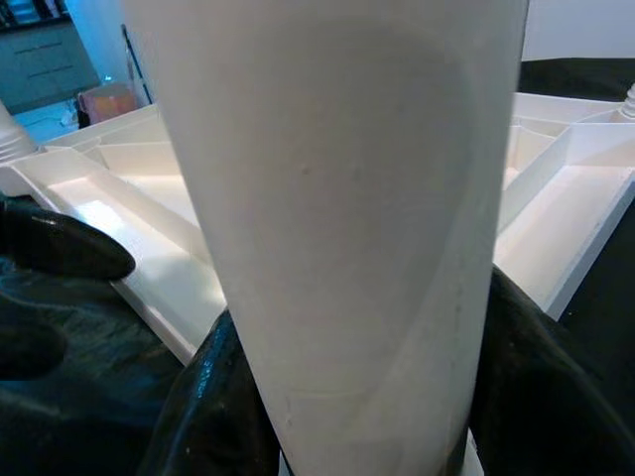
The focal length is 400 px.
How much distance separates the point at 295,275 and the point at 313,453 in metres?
0.029

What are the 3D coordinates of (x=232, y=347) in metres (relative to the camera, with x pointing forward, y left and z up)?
(0.064, 0.014, -0.018)

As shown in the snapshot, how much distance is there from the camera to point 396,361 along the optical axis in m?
0.053

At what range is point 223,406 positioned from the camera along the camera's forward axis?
2.26 inches

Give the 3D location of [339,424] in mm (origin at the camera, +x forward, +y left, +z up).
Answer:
(57, -3, -27)

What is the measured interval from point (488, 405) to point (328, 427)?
25mm

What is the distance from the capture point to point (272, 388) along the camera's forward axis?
5.8 cm

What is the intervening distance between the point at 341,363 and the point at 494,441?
30 millimetres

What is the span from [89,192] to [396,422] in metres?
0.353

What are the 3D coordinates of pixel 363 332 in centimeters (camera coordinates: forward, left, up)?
(5.1, -0.6, -1.3)

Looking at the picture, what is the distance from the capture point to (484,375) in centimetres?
6.2

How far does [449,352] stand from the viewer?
55mm

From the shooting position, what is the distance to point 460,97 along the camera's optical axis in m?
0.049

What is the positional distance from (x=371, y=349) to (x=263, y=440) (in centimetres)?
2.4

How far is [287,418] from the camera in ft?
0.196

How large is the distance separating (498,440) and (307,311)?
37 mm

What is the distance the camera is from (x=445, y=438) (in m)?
0.061

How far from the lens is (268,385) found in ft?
0.193
